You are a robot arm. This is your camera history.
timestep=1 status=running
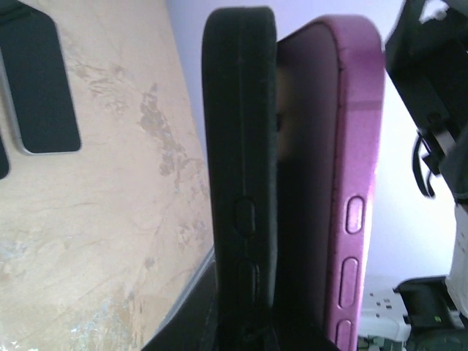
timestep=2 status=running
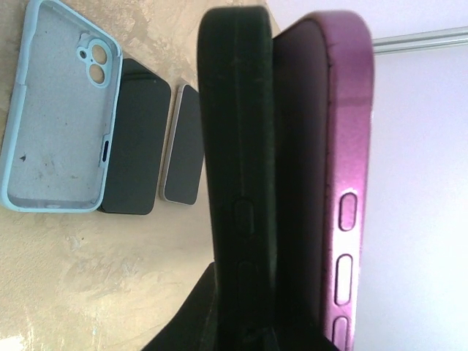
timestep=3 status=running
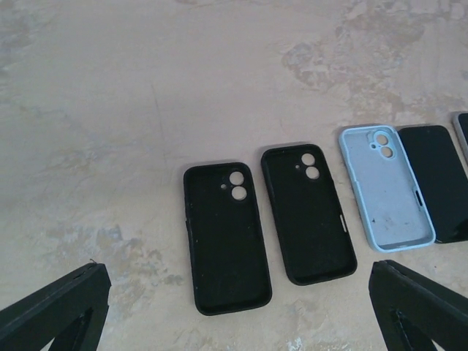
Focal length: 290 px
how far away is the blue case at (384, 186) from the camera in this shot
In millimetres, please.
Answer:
337 mm
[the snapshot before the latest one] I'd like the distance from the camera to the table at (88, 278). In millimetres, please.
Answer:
249 mm
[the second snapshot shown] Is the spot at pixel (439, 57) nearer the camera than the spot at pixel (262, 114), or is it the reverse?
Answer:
the spot at pixel (262, 114)
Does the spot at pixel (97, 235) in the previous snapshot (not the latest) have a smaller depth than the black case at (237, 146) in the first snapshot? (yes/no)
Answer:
no
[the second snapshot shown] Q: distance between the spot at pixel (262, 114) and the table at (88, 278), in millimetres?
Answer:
262 mm
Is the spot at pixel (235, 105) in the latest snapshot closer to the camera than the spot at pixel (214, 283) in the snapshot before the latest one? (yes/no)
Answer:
no
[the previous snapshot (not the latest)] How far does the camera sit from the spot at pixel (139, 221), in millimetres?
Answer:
302 mm
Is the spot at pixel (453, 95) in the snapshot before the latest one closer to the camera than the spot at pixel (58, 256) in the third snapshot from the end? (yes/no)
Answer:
no
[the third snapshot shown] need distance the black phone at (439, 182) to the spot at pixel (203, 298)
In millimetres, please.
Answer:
305 mm
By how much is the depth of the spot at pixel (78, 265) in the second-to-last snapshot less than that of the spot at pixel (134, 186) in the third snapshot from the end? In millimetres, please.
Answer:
168 mm
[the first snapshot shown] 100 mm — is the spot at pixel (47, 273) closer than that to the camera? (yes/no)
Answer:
no
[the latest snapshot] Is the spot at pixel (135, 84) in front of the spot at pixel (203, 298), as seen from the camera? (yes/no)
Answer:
no
